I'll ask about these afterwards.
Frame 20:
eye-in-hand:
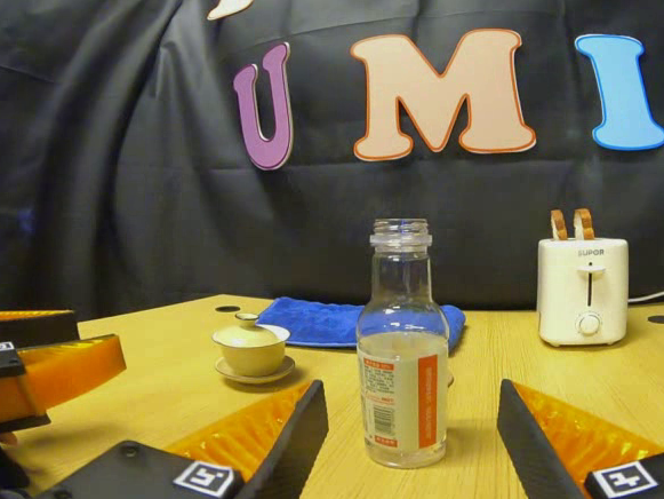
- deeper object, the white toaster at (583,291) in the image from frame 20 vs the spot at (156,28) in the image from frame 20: The spot at (156,28) in the image from frame 20.
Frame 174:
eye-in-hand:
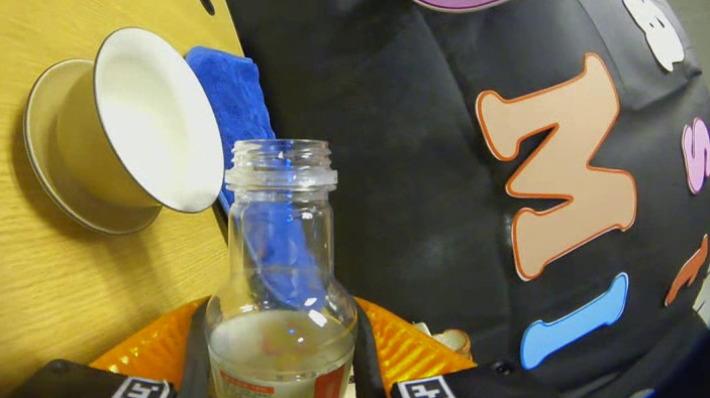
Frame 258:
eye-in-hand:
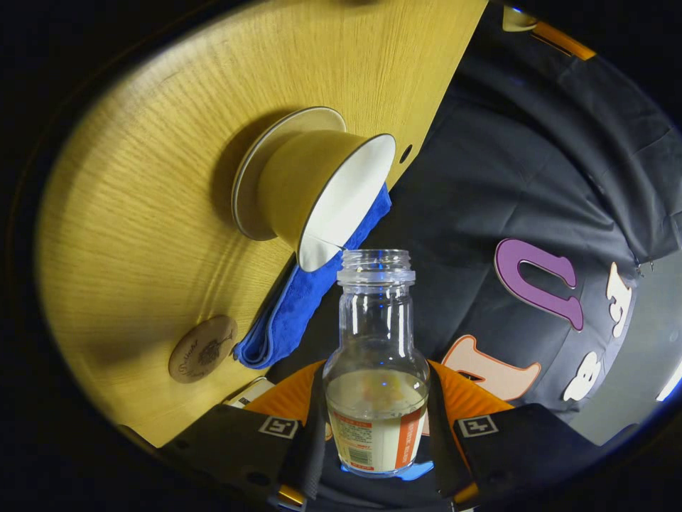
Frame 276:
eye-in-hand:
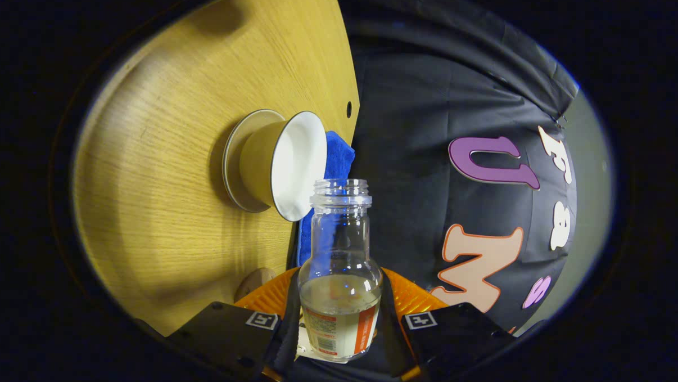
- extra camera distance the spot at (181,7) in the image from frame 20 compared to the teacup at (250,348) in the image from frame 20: 584 mm.
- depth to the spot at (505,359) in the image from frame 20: 414 mm.
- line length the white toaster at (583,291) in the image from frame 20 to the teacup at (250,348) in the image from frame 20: 410 mm.
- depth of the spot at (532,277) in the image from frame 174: 483 mm.
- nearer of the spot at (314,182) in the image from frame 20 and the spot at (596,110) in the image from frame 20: The spot at (596,110) in the image from frame 20.
